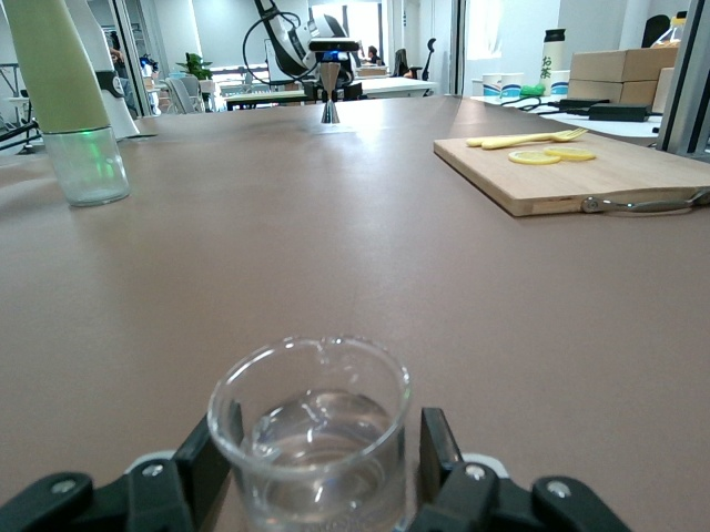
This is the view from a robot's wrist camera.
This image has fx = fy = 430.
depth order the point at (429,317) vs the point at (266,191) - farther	the point at (266,191)
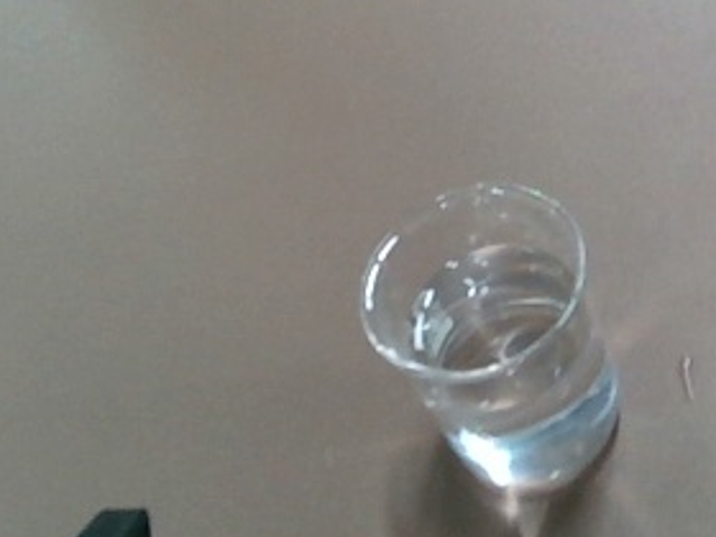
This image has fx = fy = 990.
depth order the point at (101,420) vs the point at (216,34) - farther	the point at (216,34)
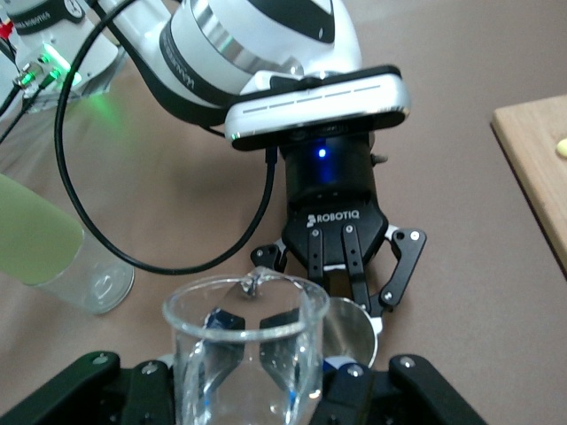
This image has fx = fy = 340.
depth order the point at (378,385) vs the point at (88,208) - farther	the point at (88,208)
